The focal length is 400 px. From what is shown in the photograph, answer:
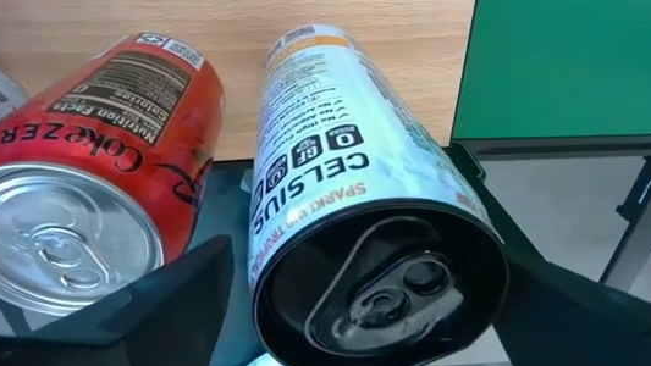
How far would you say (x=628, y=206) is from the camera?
353 millimetres

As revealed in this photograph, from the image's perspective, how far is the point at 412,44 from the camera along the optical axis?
21.0cm

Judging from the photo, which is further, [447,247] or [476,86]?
[476,86]

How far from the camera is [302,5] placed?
0.192m

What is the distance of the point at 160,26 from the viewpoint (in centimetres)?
19.0

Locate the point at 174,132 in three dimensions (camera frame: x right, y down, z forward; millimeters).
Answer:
(-48, -16, 123)

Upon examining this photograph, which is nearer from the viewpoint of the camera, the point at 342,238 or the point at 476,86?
the point at 342,238

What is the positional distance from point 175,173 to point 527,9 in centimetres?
24.6

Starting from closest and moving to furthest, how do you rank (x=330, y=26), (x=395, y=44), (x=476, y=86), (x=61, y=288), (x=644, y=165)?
(x=61, y=288) < (x=330, y=26) < (x=395, y=44) < (x=476, y=86) < (x=644, y=165)

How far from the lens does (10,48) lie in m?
0.188

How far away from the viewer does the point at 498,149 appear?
1.013 feet

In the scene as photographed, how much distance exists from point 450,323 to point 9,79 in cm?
22.4

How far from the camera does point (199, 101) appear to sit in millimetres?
157

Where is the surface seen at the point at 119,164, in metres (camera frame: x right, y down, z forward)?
(-0.054, -0.005, 0.101)

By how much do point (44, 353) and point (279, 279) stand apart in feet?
0.148

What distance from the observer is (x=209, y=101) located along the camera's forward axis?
170mm

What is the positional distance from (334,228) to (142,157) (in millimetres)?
61

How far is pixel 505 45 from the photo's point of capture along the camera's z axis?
26.4cm

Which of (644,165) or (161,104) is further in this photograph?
(644,165)

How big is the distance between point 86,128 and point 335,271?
2.92 inches

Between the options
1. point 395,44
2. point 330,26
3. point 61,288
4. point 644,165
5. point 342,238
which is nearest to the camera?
point 342,238

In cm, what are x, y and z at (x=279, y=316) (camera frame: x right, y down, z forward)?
(-1.0, 2.9, 8.6)

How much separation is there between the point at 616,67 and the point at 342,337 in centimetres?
30.2
